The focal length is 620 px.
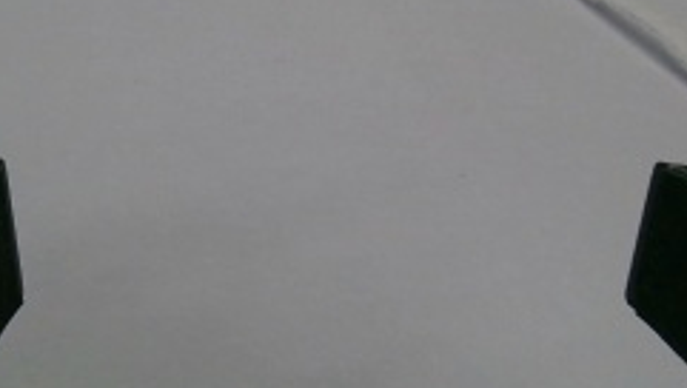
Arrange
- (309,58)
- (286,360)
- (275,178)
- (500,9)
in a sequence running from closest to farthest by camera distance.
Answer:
(286,360) < (275,178) < (309,58) < (500,9)

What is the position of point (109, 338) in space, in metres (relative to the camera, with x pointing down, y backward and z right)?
(0.036, -0.147, -0.058)

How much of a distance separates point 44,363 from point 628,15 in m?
0.318

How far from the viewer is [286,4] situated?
27.0 cm

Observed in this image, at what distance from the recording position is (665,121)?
27.3 cm

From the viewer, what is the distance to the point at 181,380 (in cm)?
14.6

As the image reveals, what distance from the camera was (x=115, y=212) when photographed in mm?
173

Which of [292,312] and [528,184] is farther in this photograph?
[528,184]

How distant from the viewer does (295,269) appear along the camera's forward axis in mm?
176

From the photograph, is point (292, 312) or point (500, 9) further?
point (500, 9)

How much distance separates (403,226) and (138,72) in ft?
0.359

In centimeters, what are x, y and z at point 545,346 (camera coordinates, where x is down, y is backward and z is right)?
(4.1, -17.8, 5.4)

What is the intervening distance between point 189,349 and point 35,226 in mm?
57

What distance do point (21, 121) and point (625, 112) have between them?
23.4 cm

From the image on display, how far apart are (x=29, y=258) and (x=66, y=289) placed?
0.015 meters

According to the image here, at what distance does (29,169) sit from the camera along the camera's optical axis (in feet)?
0.578

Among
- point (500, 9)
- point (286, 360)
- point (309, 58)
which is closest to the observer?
point (286, 360)

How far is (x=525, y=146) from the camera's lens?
23.8cm

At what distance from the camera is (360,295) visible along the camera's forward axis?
175 millimetres

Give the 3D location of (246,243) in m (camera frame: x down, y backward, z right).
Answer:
(0.014, -0.178, -0.028)

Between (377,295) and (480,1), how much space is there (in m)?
0.191

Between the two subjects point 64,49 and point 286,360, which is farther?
point 64,49

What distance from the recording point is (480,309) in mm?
182
